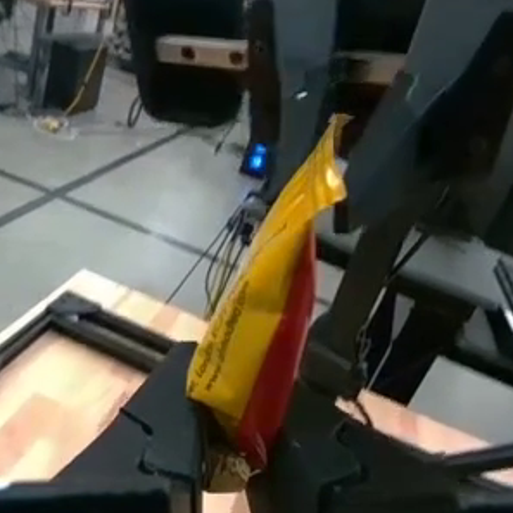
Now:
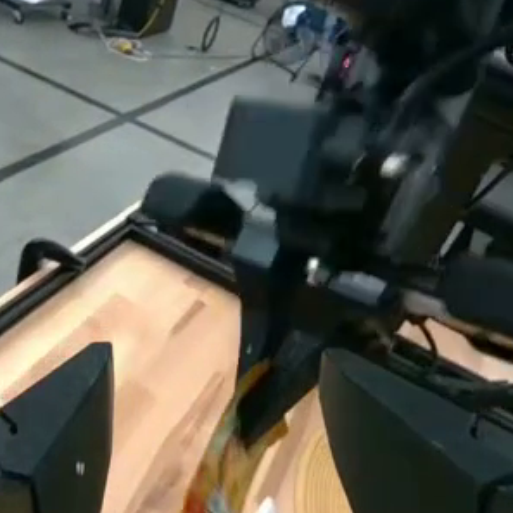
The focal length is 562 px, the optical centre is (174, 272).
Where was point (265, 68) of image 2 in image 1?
[189, 140]
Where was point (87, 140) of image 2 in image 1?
[15, 219]
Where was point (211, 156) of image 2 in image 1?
[139, 227]
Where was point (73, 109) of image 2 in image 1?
[0, 188]
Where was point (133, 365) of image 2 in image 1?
[54, 471]
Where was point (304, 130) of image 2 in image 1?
moved
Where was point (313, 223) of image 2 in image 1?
moved
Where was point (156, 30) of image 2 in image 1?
[82, 108]
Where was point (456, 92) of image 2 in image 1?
moved
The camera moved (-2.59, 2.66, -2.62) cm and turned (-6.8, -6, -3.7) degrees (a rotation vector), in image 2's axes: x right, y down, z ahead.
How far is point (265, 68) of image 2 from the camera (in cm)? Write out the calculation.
Same point in image 1: (189, 140)
Lens distortion: small
Without the rotation = (189, 140) rotated by (6.8, 6, 3.7) degrees = (261, 69)
Parallax in x = 261 - 265 = -4 px, too small to triangulate
Estimated depth ≈ 456.7 cm
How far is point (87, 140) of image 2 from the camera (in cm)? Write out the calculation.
Same point in image 1: (15, 219)
Lens distortion: small
Without the rotation = (15, 219) rotated by (6.8, 6, 3.7) degrees = (80, 144)
Parallax in x = 80 - 87 = -7 px, too small to triangulate
Estimated depth ≈ 289.5 cm
